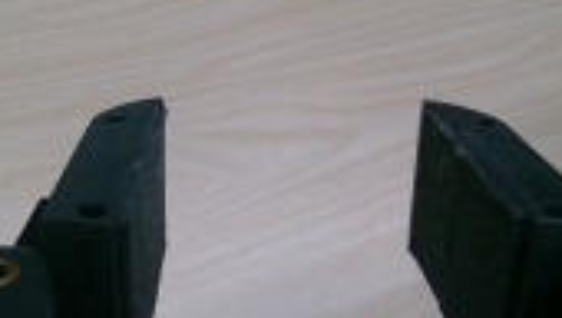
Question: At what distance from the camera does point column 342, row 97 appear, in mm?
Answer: around 336 mm

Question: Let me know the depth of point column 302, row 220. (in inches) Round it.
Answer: around 11 in

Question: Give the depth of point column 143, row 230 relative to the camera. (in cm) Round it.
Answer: around 9 cm

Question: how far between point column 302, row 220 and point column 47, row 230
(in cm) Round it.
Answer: around 21 cm

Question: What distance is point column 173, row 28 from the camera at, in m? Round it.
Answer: around 0.35 m

